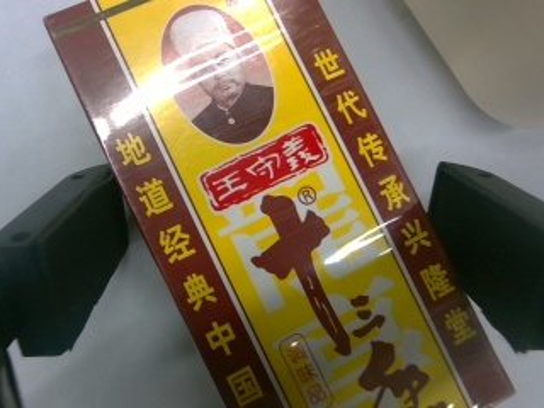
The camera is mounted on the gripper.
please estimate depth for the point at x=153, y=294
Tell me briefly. Estimated at 9.7 cm.
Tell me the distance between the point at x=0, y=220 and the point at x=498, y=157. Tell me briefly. Around 14.4 cm.
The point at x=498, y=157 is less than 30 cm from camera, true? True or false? True
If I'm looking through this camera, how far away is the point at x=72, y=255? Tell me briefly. The point at x=72, y=255 sits about 6.5 cm away.
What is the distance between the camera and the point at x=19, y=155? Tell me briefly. Approximately 9.5 cm.
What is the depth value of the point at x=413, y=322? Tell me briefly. Its depth is about 8.2 cm.
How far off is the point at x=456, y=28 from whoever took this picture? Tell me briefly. Maybe 9.6 cm.
